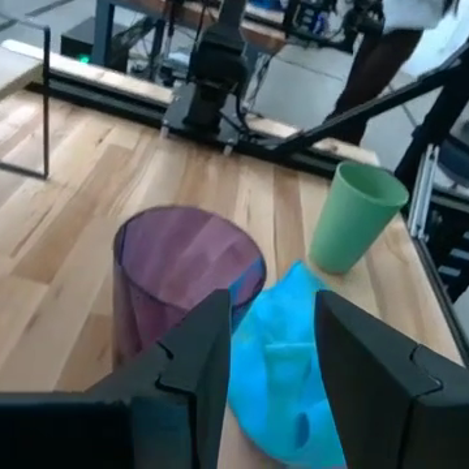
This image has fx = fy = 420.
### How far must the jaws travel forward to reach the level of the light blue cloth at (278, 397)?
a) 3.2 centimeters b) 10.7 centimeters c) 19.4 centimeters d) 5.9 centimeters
c)

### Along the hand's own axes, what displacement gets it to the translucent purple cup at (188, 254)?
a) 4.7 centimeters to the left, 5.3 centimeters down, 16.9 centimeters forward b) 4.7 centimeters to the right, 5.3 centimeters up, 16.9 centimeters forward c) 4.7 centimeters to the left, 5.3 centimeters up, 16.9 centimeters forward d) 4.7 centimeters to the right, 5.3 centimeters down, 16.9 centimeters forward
a)

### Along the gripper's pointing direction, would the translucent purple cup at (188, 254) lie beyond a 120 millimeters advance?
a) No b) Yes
b)

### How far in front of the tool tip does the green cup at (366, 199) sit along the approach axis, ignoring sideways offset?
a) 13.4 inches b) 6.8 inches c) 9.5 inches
a)

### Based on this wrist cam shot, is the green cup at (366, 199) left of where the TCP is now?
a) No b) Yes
a)

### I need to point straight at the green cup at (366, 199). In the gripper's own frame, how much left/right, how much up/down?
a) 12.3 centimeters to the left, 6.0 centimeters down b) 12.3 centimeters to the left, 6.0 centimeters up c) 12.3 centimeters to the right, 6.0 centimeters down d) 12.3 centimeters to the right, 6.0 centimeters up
c)

